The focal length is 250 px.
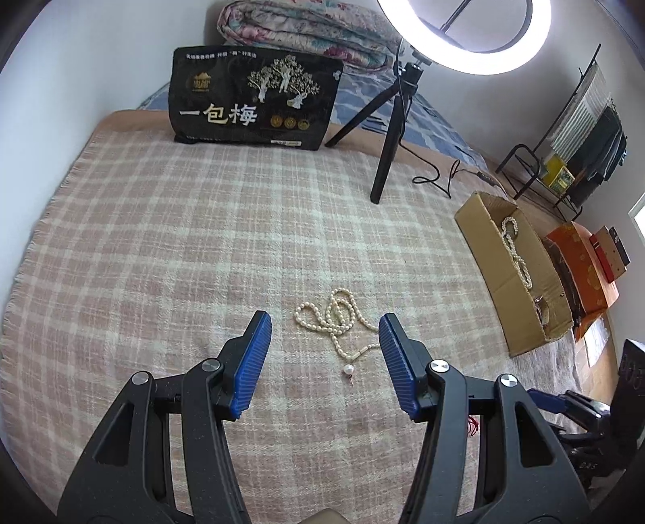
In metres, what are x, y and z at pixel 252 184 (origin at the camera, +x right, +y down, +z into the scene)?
(-0.086, -0.086, 0.288)

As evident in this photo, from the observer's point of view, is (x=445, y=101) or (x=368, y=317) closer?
(x=368, y=317)

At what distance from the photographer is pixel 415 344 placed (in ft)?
0.296

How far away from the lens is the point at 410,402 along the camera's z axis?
0.067 meters

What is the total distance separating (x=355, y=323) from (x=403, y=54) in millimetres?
1609

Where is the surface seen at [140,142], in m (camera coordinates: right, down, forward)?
(-0.276, -0.169, 0.274)

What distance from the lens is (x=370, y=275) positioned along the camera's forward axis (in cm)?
25.8

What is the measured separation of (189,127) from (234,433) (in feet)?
1.192

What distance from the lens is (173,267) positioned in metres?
0.199

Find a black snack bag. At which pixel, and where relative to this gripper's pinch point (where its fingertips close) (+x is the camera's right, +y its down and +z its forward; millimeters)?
(254,104), offset (-92, -238, 154)

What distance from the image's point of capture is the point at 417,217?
13.39 inches

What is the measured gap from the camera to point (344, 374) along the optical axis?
0.634ft

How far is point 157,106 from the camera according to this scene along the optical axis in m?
0.377

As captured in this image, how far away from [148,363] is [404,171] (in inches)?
17.70

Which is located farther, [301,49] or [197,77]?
[301,49]

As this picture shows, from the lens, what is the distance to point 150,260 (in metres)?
0.194

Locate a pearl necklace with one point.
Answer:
(336, 322)

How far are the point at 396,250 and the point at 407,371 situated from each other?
227mm

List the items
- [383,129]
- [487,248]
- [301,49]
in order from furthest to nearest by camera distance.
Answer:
[301,49]
[383,129]
[487,248]
